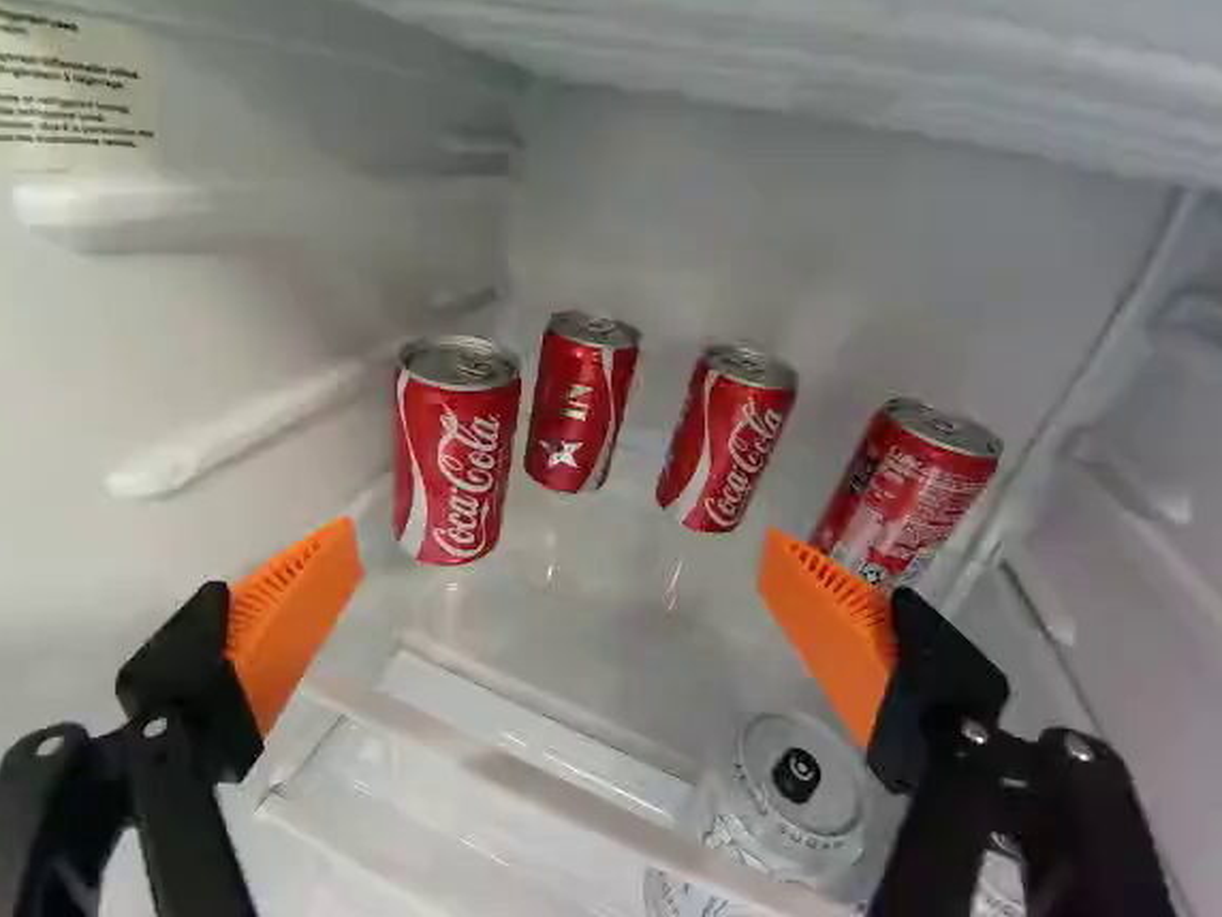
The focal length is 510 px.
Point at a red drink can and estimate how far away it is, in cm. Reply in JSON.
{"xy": [588, 360], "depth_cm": 27.6}
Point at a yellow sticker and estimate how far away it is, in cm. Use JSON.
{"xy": [26, 82], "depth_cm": 11.1}
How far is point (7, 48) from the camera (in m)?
0.106
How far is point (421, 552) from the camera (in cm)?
25.0
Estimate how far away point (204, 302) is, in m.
0.171
